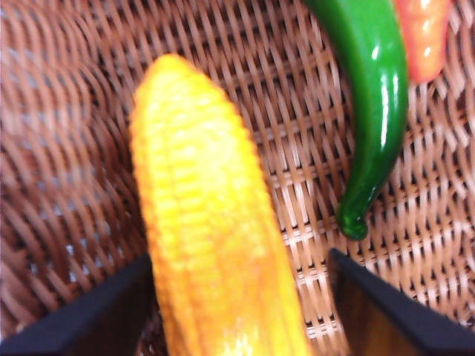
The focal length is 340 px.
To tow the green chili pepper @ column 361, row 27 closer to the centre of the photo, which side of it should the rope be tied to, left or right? Left
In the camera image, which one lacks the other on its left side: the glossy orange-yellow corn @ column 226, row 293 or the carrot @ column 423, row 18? The glossy orange-yellow corn
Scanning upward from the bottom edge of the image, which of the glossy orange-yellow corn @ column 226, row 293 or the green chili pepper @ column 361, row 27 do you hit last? The green chili pepper
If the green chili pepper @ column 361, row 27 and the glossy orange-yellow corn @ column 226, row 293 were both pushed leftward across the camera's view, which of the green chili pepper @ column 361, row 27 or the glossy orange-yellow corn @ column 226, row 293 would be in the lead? The glossy orange-yellow corn
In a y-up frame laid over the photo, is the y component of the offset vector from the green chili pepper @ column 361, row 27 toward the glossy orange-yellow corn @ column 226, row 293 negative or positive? Negative
